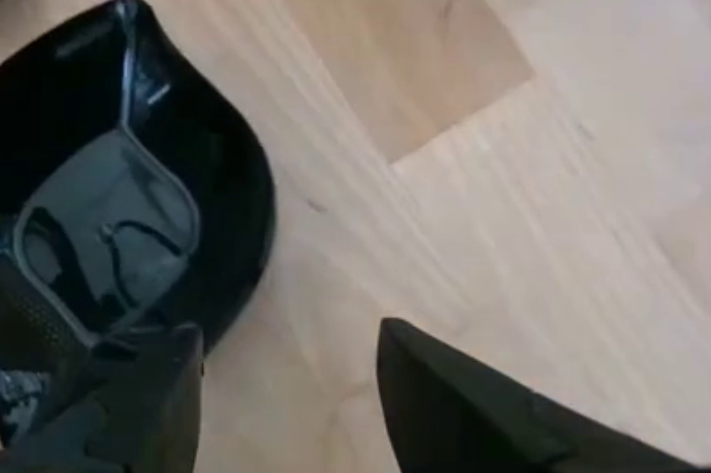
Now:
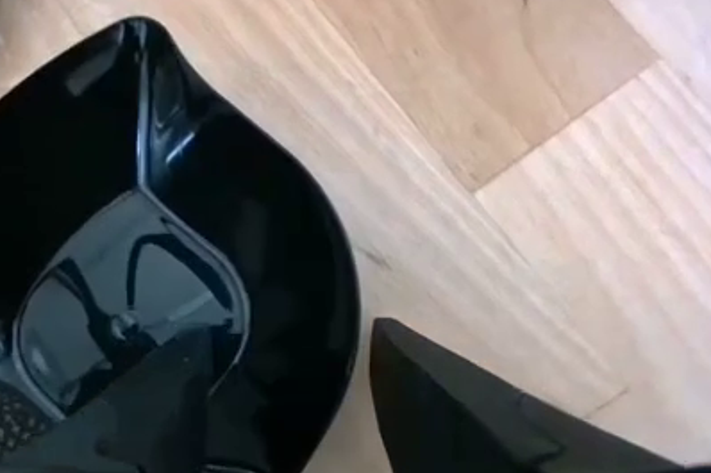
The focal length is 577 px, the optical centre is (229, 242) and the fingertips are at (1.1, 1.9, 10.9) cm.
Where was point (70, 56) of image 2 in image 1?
[78, 21]
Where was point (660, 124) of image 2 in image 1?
[533, 124]
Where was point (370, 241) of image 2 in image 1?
[311, 192]
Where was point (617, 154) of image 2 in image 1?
[501, 144]
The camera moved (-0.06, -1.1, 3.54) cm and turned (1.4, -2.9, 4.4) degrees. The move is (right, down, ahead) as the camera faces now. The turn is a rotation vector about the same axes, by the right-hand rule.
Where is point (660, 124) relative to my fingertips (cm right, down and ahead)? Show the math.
Same point in image 1: (533, 124)
Lens distortion: small
Corrected for the turn = (533, 124) rotated by (-1.4, 2.9, -4.4) degrees = (560, 111)
Shift in x = 560 - 660 = -100 px
Pixels from centre = 560 - 229 = 331 px
Depth = (focal length × move right - pixels from centre × move ahead) / shift = (577 × (-0.06) - 331 × 3.54) / (-100) = (-34.62 - 1171.74) / (-100) = -1206.36 / (-100) = 12.1 cm
Right of the camera = (x - centre x) × depth / focal length = (660 - 229) × 12.1 / 577 = 9.0 cm
Down from the camera = (y - centre y) × depth / focal length = (124 - 242) × 12.1 / 577 = -2.5 cm
From the fingertips = (right, down, depth) - fingertips = (9.0, -2.5, 12.1) - (1.1, 1.9, 10.9) = (7.9, -4.4, 1.2) cm
Is that point where the fingertips would close? no
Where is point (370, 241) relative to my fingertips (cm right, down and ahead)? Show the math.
Same point in image 1: (311, 192)
Lens distortion: small
Corrected for the turn = (311, 192) rotated by (-1.4, 2.9, -4.4) degrees = (337, 199)
Shift in y = 199 - 241 = -42 px
Pixels from centre = 199 - 242 = -43 px
Depth = (focal length × move down - pixels from centre × move ahead) / shift = (577 × (-1.1) - (-43) × 3.54) / (-42) = (-634.7 - (-152.22)) / (-42) = -482.48 / (-42) = 11.5 cm
Right of the camera = (x - centre x) × depth / focal length = (370 - 229) × 11.5 / 577 = 2.8 cm
Down from the camera = (y - centre y) × depth / focal length = (241 - 242) × 11.5 / 577 = 0.0 cm
From the fingertips = (right, down, depth) - fingertips = (2.8, 0.0, 11.5) - (1.1, 1.9, 10.9) = (1.7, -1.9, 0.6) cm
Is that point where the fingertips would close? maybe
